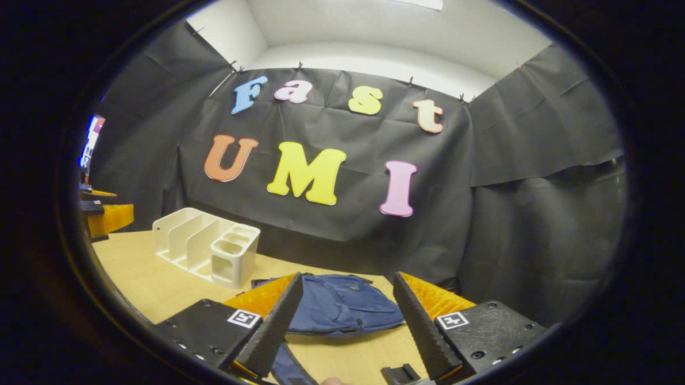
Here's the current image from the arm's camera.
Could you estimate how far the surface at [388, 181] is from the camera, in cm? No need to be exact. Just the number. 85
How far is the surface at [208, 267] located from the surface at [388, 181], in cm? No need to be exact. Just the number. 84
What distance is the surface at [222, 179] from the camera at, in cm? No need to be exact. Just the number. 88
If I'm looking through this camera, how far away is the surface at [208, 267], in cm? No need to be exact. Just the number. 46
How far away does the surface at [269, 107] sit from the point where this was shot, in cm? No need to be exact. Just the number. 100
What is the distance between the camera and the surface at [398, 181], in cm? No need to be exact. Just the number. 84
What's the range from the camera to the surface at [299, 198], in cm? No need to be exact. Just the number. 87
